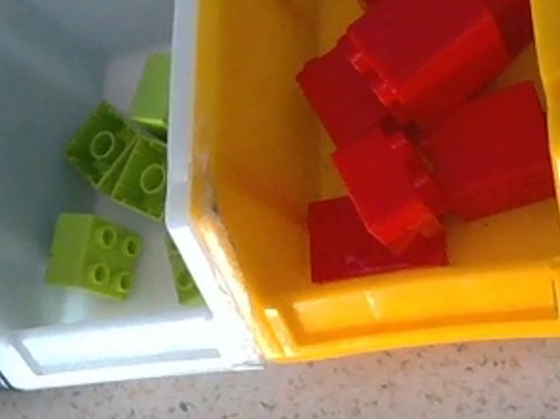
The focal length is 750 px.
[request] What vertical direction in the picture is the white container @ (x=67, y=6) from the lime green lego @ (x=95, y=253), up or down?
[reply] Up
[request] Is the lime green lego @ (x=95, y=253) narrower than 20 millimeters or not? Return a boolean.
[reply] False
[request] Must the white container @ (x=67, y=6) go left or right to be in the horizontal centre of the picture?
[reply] Right
